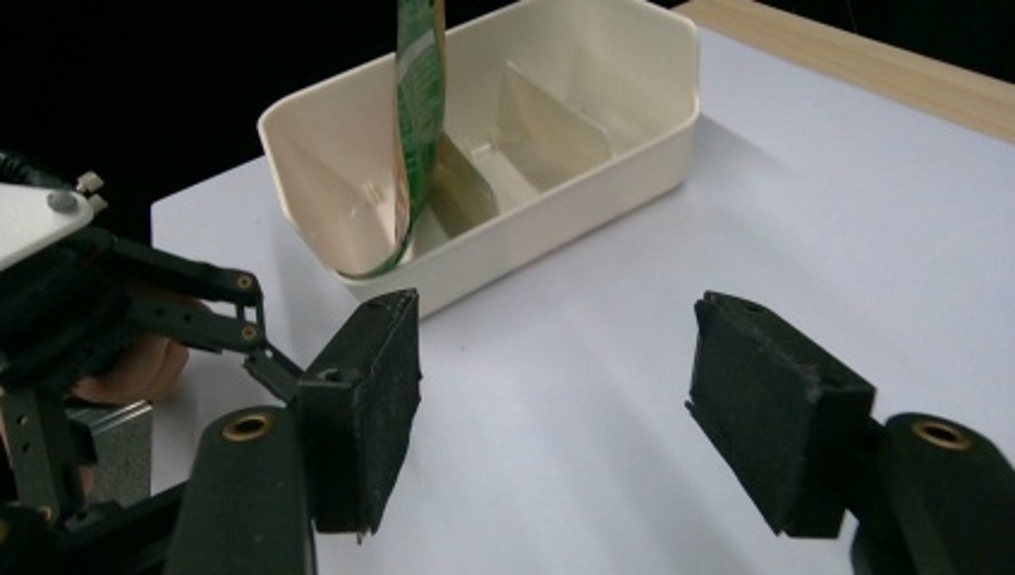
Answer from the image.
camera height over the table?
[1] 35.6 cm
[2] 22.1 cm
[2]

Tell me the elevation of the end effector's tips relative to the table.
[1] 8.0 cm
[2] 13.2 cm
[2]

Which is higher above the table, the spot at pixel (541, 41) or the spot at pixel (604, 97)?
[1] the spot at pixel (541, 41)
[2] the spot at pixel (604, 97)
[1]

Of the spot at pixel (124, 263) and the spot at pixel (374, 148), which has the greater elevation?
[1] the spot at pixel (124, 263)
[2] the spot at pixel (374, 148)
[1]

